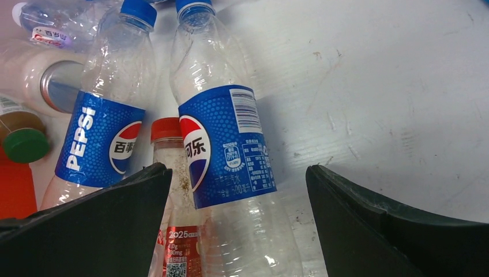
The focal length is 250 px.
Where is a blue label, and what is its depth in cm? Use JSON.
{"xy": [231, 176], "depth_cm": 15.2}
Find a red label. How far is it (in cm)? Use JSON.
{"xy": [182, 265], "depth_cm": 16.7}
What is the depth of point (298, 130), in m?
0.20
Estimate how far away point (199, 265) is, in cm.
17.1
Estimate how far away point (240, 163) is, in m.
0.15
